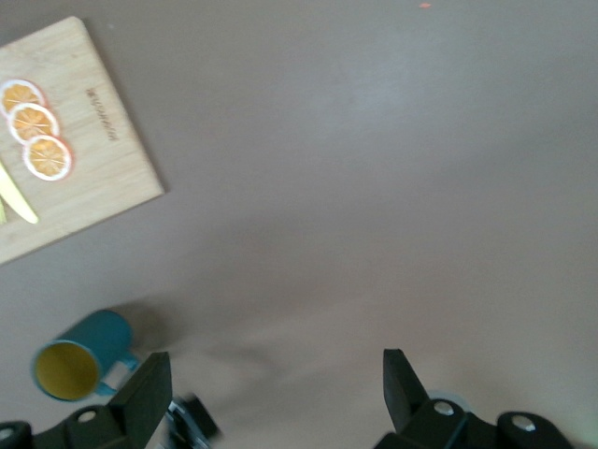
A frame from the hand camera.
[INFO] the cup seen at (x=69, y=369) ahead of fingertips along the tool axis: 293 millimeters
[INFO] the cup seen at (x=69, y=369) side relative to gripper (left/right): left
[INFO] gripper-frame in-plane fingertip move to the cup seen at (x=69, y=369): 292 millimeters left, 163 millimeters down
